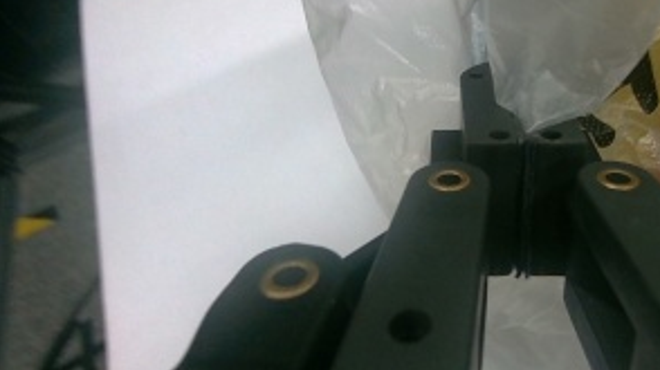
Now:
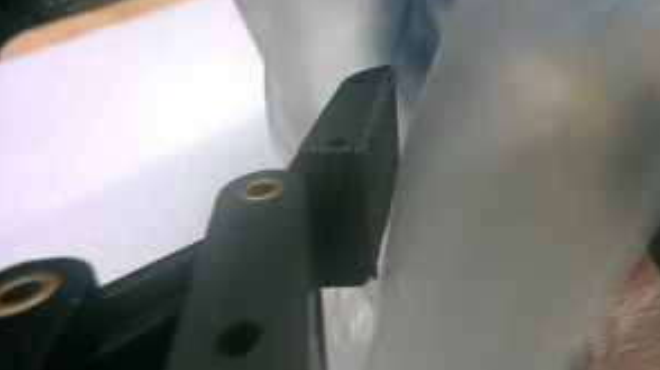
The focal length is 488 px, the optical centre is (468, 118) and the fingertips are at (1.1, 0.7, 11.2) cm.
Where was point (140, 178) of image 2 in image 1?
[219, 79]
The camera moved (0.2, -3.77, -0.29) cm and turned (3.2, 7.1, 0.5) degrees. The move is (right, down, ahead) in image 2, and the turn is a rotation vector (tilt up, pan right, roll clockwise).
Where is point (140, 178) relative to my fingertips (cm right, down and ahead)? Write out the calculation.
In image 1: (219, 79)
Lens distortion: small
Corrected for the turn = (219, 79) rotated by (-3.2, -7.1, -0.5) degrees = (138, 107)
Disparity in y = 107 − 178 = -71 px
Pixels from centre = 107 − 118 = -11 px
Depth = (focal length × move down − pixels from centre × move ahead) / disparity = (488 × (-3.77) − (-11) × (-0.29)) / (-71) = (-1839.76 − 3.19) / (-71) = -1842.95 / (-71) = 26.0 cm
Right of the camera ≈ -17.7 cm
Down from the camera ≈ 3.2 cm
From the fingertips = (right, down, depth) − fingertips = (-17.7, 3.2, 26.0) − (1.1, 0.7, 11.2) = (-18.8, 2.5, 14.8) cm
Would closing now pinch that exact spot? no
